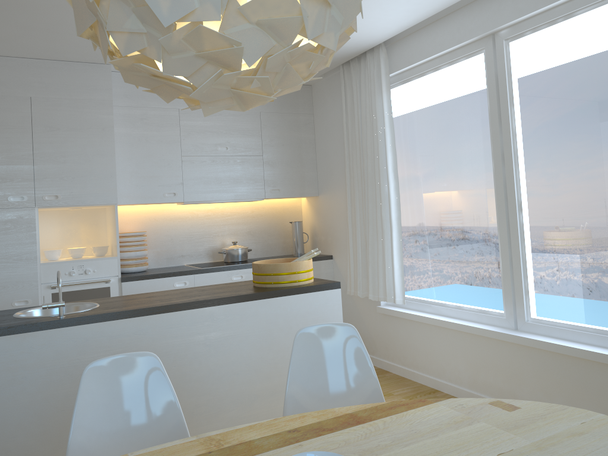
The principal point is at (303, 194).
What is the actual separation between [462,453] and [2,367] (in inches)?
78.0

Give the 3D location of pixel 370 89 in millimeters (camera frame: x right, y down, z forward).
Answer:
(559, -879, 4401)

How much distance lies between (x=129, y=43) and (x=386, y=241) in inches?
139

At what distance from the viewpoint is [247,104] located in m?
1.09

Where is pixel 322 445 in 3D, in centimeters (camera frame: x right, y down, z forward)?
(5, 68, 144)

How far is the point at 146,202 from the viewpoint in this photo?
4596 mm

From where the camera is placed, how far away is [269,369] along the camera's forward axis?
9.47 ft

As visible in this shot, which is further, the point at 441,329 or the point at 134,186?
the point at 134,186

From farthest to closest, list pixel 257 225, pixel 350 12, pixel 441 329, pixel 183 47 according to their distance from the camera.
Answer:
1. pixel 257 225
2. pixel 441 329
3. pixel 350 12
4. pixel 183 47

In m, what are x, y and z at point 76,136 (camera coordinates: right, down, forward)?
(-1.81, -0.46, 4.18)

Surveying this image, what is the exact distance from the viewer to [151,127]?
4655 millimetres

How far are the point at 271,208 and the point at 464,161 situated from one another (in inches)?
94.5

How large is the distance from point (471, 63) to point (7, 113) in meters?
3.42

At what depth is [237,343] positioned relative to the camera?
281cm

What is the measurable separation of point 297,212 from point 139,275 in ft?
6.34

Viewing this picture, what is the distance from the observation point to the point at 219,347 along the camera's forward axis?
2765 mm

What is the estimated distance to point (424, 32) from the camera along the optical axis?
3909 mm

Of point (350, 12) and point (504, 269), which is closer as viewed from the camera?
point (350, 12)

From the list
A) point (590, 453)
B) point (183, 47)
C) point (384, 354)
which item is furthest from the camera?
point (384, 354)

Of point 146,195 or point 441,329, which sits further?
point 146,195

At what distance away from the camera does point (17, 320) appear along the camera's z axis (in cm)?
247

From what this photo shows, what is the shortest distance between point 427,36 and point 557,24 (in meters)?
1.03

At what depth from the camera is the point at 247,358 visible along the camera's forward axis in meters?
2.83
